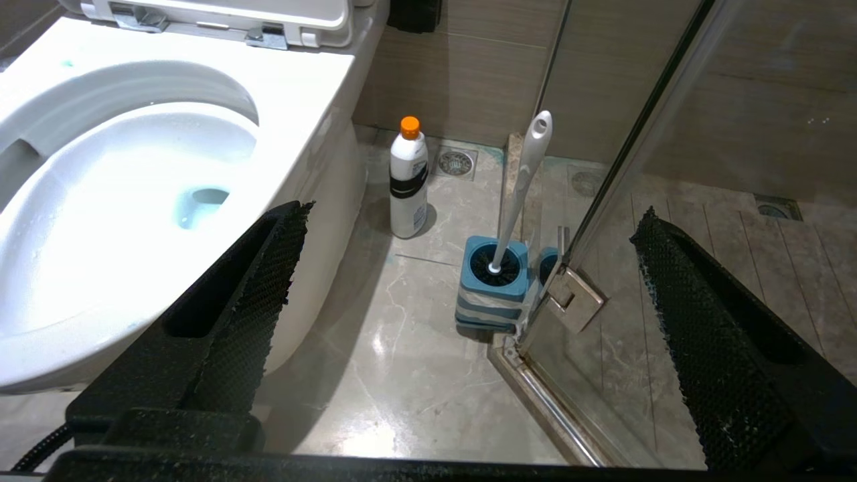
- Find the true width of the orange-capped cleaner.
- To grasp the orange-capped cleaner, the gripper must open about 7.4 cm.
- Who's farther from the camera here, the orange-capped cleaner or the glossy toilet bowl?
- Looking at the orange-capped cleaner and the glossy toilet bowl, the one further back is the orange-capped cleaner.
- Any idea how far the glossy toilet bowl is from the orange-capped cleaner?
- The segment joining the glossy toilet bowl and the orange-capped cleaner has a length of 44.7 cm.
